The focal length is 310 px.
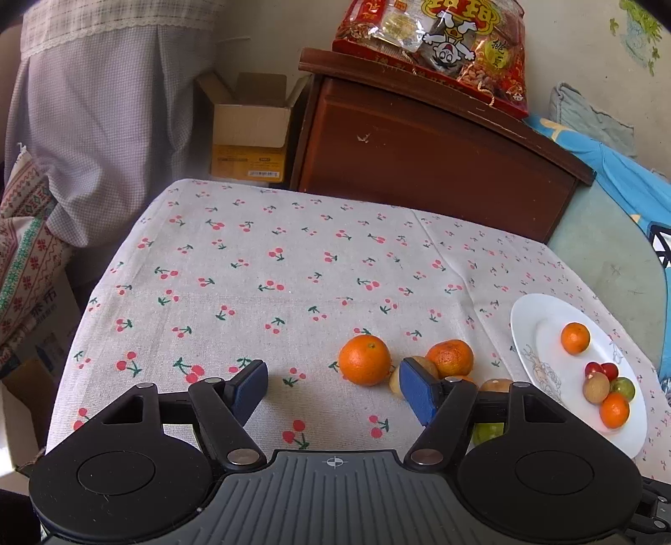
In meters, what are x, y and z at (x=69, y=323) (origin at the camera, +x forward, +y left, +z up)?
(0.367, 0.430, -0.053)

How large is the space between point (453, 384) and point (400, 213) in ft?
0.949

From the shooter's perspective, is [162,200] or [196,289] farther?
[162,200]

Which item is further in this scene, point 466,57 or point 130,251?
point 466,57

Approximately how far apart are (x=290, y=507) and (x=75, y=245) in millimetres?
427

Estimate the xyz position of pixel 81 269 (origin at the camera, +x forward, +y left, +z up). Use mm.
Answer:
(380, 408, 33)

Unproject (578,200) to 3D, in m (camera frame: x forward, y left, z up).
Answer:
(0.407, -0.419, 0.155)

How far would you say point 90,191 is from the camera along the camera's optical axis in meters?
0.293

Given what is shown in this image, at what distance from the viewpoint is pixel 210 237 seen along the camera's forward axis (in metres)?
0.244

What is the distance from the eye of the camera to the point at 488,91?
0.431m

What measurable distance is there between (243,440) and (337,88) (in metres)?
0.356

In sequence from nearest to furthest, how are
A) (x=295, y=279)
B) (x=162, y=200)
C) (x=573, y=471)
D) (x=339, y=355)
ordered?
(x=573, y=471) < (x=339, y=355) < (x=295, y=279) < (x=162, y=200)

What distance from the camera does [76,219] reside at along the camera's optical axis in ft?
0.931

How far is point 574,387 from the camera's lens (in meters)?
0.204

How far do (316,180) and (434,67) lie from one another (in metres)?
0.336

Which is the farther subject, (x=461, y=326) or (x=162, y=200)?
(x=162, y=200)

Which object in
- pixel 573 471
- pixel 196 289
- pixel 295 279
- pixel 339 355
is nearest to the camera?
pixel 573 471

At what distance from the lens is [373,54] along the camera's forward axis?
0.435 m

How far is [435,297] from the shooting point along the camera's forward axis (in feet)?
0.831

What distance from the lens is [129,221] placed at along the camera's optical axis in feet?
1.159

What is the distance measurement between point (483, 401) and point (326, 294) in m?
0.154

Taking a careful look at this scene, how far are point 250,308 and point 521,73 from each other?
63.6 cm

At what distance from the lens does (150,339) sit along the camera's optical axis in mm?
157
